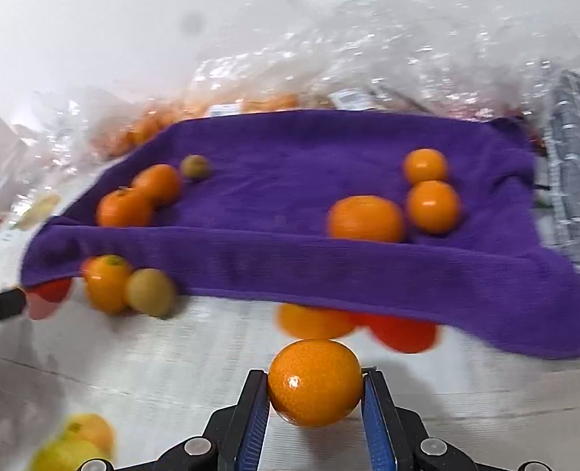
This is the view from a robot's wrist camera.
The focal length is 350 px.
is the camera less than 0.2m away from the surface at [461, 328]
Yes.
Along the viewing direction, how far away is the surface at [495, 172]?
Roughly 0.206m.
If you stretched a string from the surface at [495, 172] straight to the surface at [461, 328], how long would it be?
Roughly 0.121m.
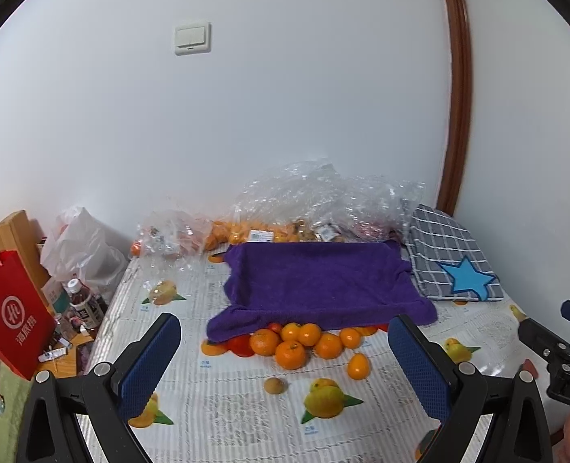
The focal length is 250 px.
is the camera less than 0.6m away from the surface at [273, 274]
Yes.
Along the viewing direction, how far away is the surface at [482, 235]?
Roughly 0.601m.
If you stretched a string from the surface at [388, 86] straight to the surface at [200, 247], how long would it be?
Roughly 0.651m.
